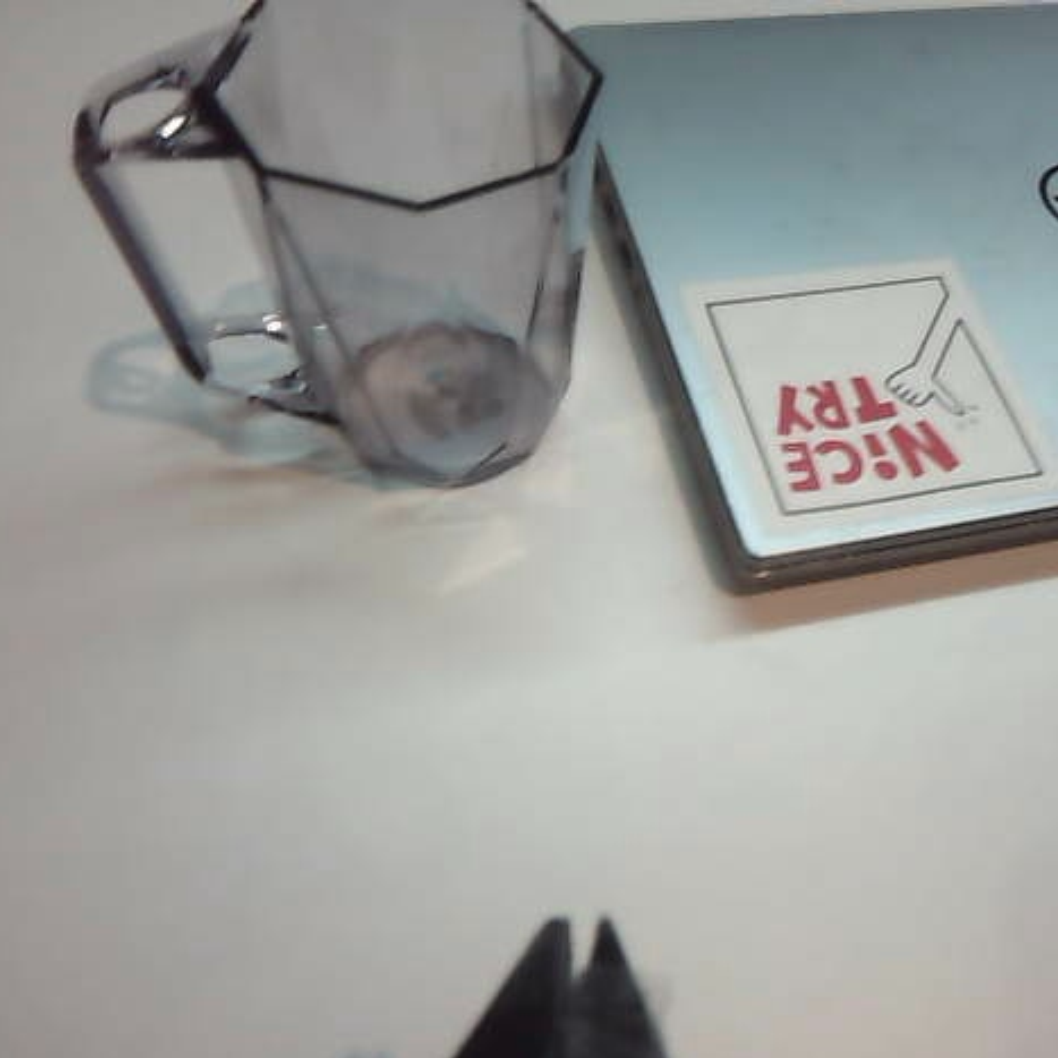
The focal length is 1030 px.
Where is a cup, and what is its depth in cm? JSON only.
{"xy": [397, 137], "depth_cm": 25.5}
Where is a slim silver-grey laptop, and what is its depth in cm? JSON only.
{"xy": [991, 277], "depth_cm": 32.4}
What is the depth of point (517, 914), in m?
0.23
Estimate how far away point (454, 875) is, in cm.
22.8
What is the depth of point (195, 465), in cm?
27.7
